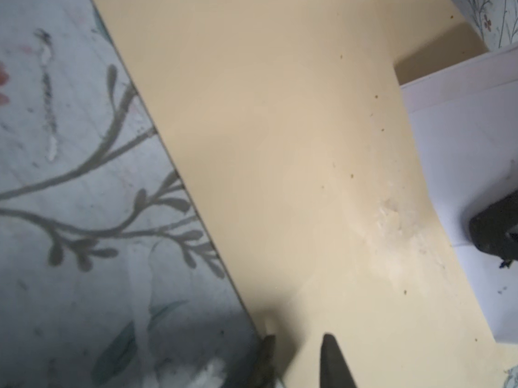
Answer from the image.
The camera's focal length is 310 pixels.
**In the direction the fingers point, how far is the paper at x=265, y=50 ahead of the jaws?
A: 5.2 cm B: 2.5 cm**
A

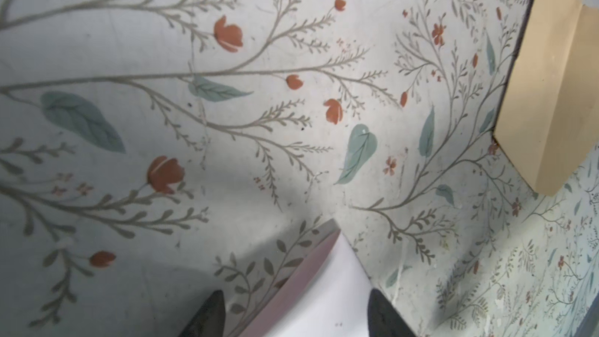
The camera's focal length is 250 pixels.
**In the direction the fingers point, how far is the paper at x=560, y=105 ahead of the jaws?
A: 19.9 cm B: 33.7 cm C: 11.8 cm**
A

